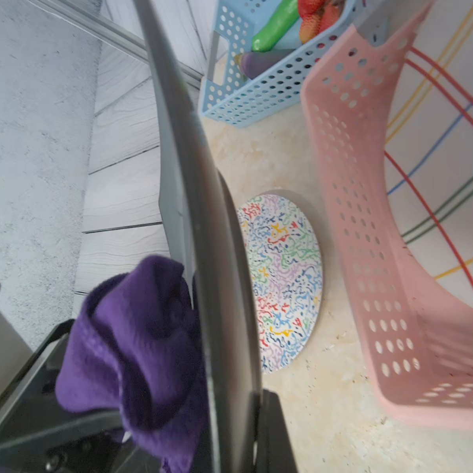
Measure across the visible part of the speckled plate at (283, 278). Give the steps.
Real size ~ 20.6 cm
Edges: (272, 193), (298, 354)
Size in the image = sqrt((298 - 272)**2 + (354 - 193)**2) = 163 px
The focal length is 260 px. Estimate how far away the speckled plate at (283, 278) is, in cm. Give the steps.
Depth = focal length * real size / size in the image = 260 * 20.6 / 163 = 32.9 cm
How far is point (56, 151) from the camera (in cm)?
54.4
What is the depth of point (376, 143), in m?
0.277
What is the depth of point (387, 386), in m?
0.183
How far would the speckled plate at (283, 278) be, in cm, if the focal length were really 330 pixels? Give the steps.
Depth = focal length * real size / size in the image = 330 * 20.6 / 163 = 41.7 cm
